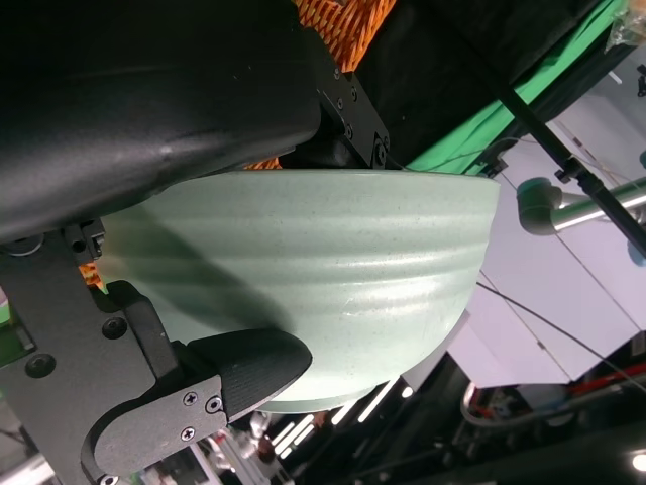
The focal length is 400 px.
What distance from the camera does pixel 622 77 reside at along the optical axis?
105.6 cm

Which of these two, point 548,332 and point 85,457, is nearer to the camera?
point 85,457

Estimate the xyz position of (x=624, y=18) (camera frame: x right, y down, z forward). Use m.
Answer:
(0.467, -0.357, 0.622)

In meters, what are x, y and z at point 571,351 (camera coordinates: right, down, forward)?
(1.055, 0.467, 1.710)

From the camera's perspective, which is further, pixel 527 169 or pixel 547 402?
pixel 547 402

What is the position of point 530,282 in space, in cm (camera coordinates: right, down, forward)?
(88.7, 17.0, 174.4)

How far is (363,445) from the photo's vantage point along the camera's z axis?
197.66 inches

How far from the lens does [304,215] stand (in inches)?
3.38

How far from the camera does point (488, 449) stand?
3940mm

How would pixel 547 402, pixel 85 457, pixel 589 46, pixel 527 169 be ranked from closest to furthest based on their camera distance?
pixel 85 457 < pixel 589 46 < pixel 527 169 < pixel 547 402

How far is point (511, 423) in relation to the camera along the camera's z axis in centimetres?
376.0

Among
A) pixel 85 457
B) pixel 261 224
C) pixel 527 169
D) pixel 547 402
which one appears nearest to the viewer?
pixel 85 457

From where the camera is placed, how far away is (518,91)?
65.7 centimetres

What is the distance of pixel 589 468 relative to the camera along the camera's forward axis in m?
2.852

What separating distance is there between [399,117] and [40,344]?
757mm

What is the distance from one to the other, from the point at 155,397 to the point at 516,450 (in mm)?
4535

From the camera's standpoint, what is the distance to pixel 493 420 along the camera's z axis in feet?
13.263

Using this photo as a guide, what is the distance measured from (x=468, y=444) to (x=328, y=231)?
4614 mm

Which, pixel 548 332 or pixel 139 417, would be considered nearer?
pixel 139 417

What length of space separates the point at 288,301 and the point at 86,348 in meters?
0.044

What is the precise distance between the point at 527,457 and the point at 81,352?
405.2 centimetres

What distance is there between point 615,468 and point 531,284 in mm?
2013

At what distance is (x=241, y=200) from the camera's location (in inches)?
3.32
